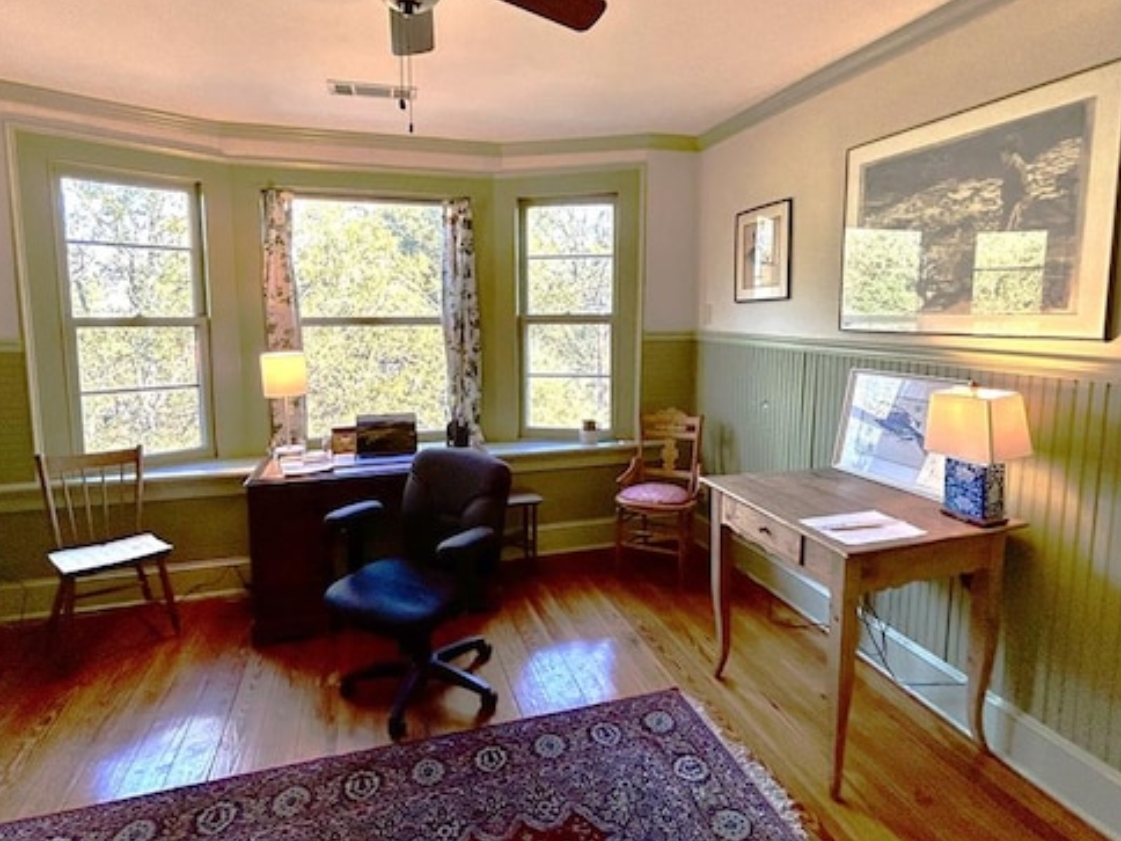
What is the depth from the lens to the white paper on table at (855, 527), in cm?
187.6
